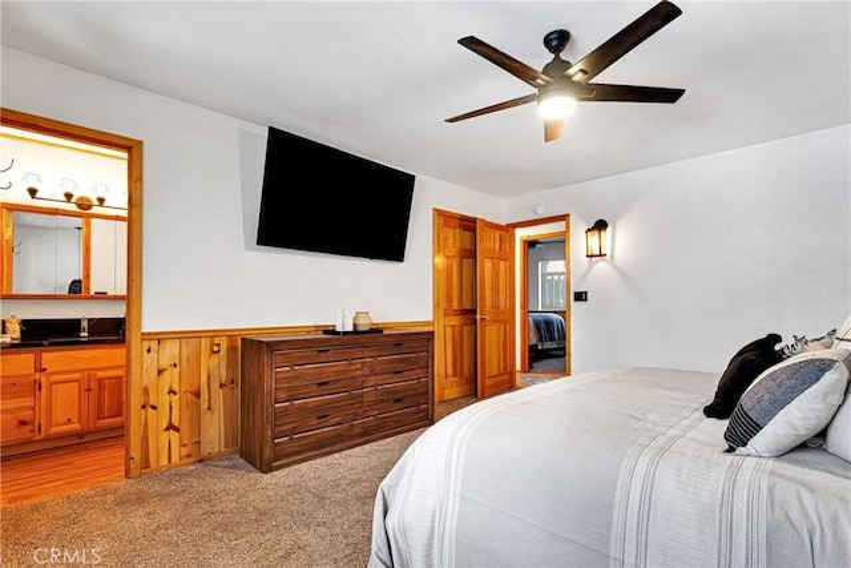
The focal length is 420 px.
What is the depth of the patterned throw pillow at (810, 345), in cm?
190.6
